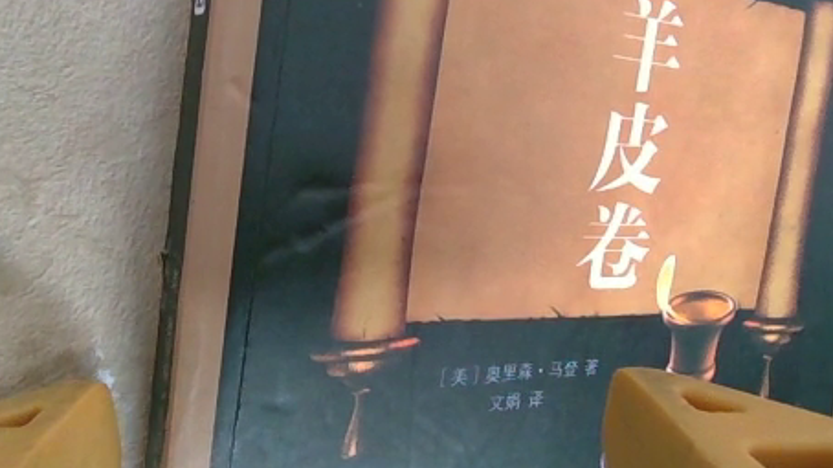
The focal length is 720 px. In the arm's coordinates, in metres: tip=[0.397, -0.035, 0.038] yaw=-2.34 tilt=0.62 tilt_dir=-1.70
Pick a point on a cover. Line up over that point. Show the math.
Cover: at (503, 169)
Spot straight below the gripper: (336, 393)
Offset right in the picture ≈ 0.027 m
Offset up in the picture ≈ 0.030 m
Picture right, in the arm's axes = (cos(yaw), sin(yaw)) = (cos(-2.34), sin(-2.34)) = (-0.696, -0.718)
Picture up, in the arm's axes = (-sin(yaw), cos(yaw)) = (0.718, -0.696)
Move = offset right × picture right + offset up × picture up = 0.027 × (-0.696, -0.718) + 0.030 × (0.718, -0.696) = (0.003, -0.040) m
New position = tip + move = (0.397, -0.035) + (0.003, -0.040) = (0.400, -0.075) m
Distance to move = √(0.003² + (-0.040)²) = 0.040 m
Lined up before the move (within 0.02 m)? 0.040 ≥ 0.02, so no
